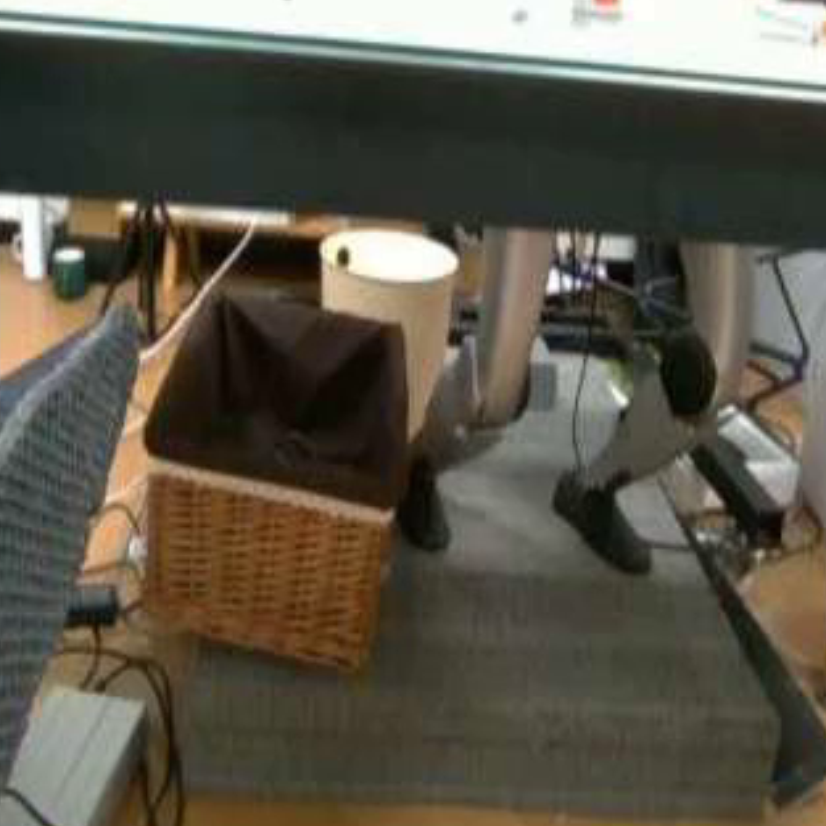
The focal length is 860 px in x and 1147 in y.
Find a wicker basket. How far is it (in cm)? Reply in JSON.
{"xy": [254, 566], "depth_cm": 106.7}
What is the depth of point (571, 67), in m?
0.277
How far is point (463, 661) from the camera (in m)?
1.140
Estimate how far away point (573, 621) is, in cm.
122.7
